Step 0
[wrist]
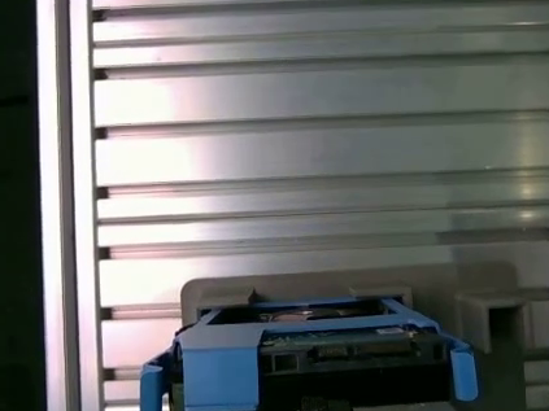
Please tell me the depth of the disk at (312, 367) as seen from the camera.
180 mm
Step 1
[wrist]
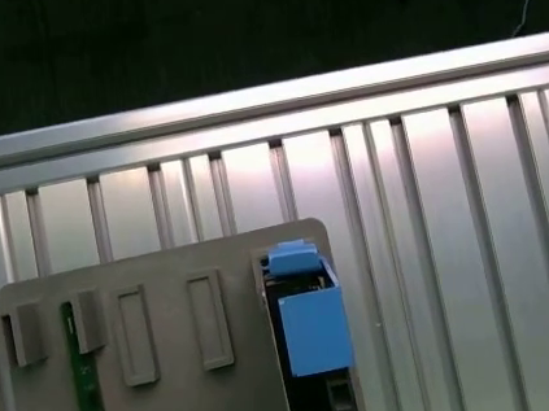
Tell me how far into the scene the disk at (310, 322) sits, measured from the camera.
164 mm
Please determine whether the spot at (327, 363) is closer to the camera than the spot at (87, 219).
Yes
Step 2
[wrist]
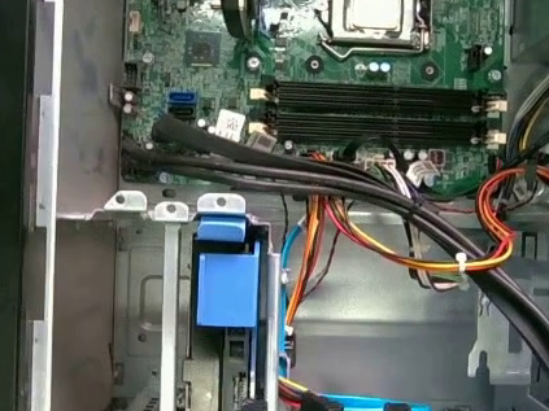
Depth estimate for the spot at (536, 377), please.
290 mm
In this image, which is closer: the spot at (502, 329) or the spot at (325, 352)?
The spot at (502, 329)
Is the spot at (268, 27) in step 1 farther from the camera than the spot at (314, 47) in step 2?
Yes
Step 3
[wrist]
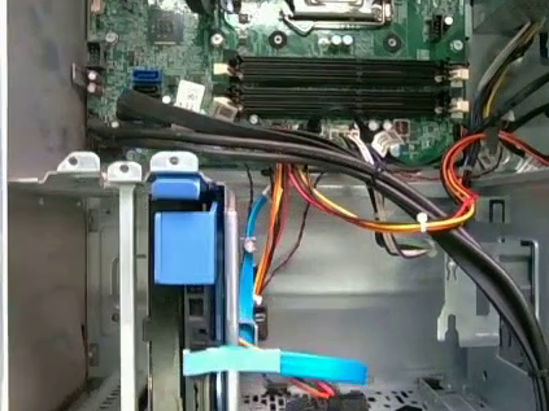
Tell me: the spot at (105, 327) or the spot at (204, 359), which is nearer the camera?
The spot at (204, 359)
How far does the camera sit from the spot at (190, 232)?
189 mm
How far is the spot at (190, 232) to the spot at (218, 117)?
100 mm
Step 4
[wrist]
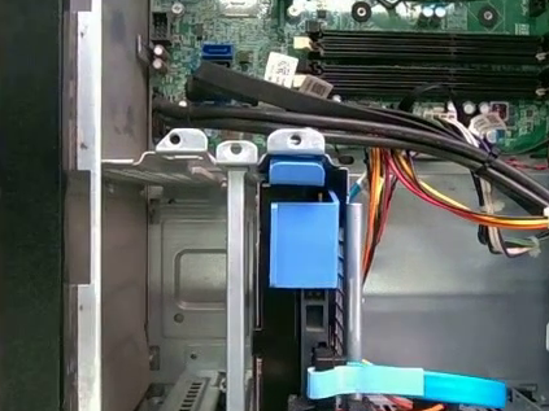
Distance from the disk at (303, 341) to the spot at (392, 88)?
180 mm
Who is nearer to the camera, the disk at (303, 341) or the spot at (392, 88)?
The disk at (303, 341)
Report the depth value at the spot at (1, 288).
139 mm
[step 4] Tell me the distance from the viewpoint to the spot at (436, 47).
290 mm
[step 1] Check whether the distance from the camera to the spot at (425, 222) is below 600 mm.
Yes
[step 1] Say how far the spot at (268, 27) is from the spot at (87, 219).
939 mm
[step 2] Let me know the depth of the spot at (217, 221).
186 mm
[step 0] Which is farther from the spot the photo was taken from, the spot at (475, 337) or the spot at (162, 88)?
The spot at (162, 88)
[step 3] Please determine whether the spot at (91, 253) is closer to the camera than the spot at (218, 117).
No
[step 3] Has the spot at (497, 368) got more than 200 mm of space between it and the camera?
Yes
